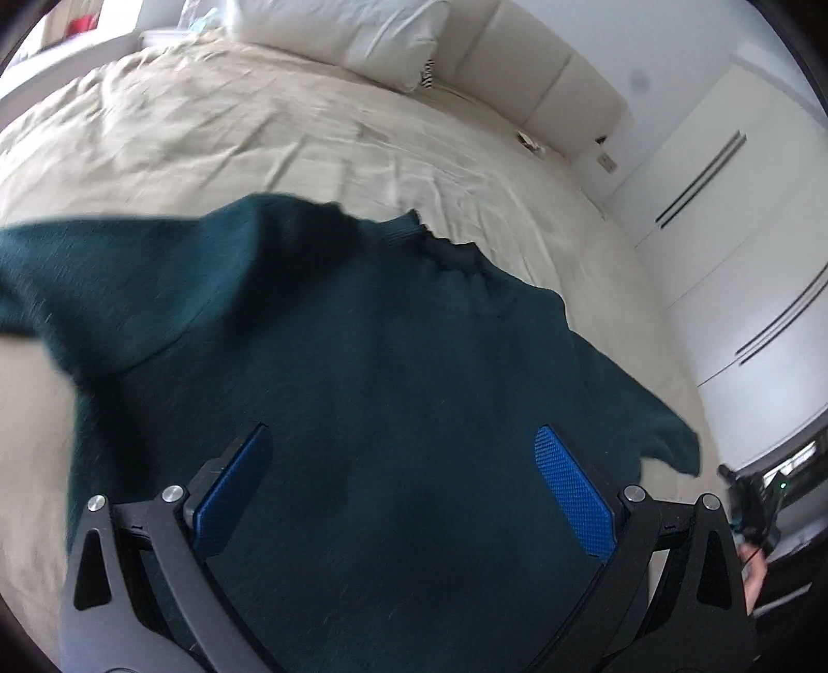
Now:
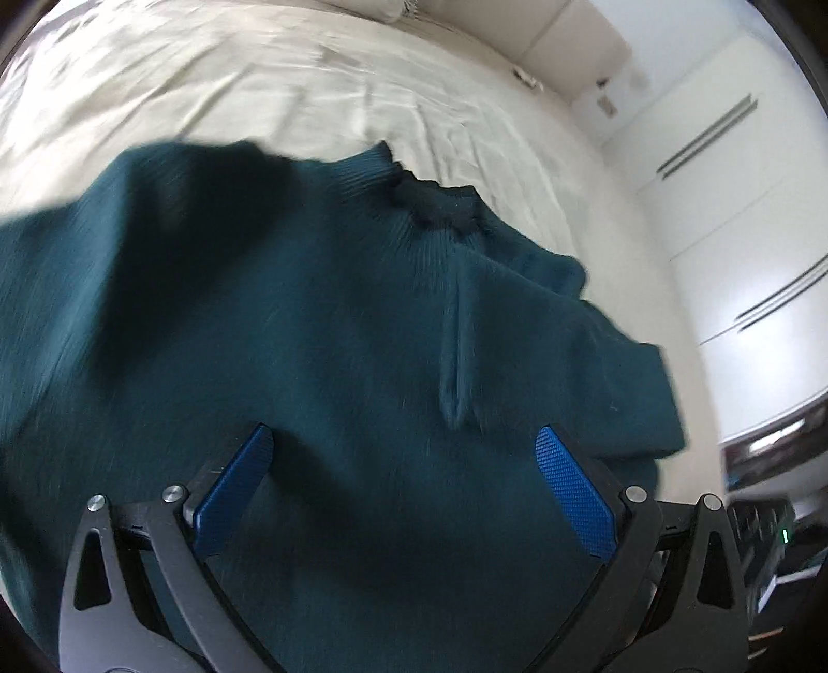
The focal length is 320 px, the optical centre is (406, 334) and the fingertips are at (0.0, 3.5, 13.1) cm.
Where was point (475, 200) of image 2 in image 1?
[477, 253]
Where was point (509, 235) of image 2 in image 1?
[503, 276]
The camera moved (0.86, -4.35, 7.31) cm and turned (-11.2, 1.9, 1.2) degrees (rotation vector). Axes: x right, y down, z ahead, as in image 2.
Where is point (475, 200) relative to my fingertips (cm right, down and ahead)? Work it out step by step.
In image 1: (477, 253)
Lens distortion: too large to triangulate
Estimated depth ≈ 20.9 cm
Right of the camera ≈ 4.9 cm
Down from the camera ≈ -9.5 cm
From the fingertips = (right, down, depth) − fingertips = (4.9, -9.5, 20.9) − (0.0, 3.5, 13.1) = (4.9, -13.0, 7.8) cm
Between the fingers? no
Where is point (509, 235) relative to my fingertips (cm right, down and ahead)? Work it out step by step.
In image 1: (503, 276)
Lens distortion: too large to triangulate
Estimated depth ≈ 20.3 cm
Right of the camera ≈ 7.0 cm
Down from the camera ≈ -6.8 cm
From the fingertips = (right, down, depth) − fingertips = (7.0, -6.8, 20.3) − (0.0, 3.5, 13.1) = (7.0, -10.3, 7.2) cm
Between the fingers? no
